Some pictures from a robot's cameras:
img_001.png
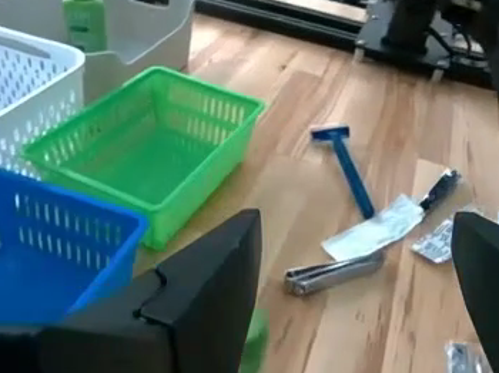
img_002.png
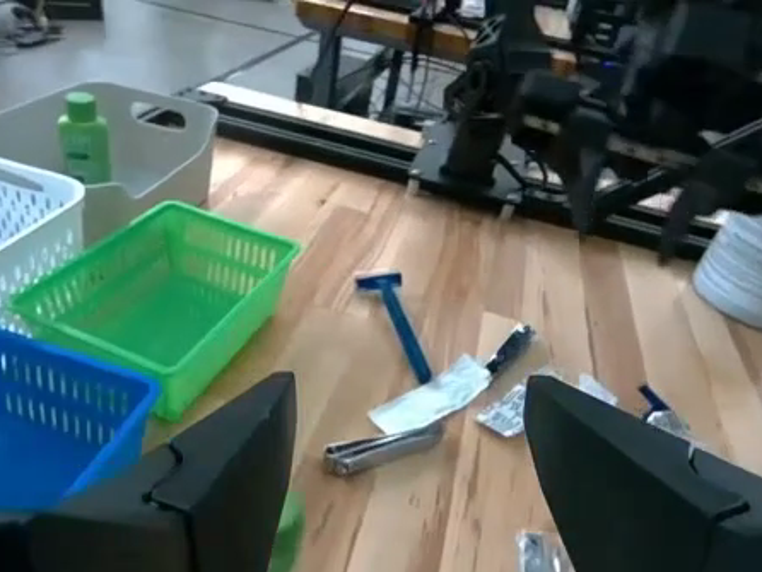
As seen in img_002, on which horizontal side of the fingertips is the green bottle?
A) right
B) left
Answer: B
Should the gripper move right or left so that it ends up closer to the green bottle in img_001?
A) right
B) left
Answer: B
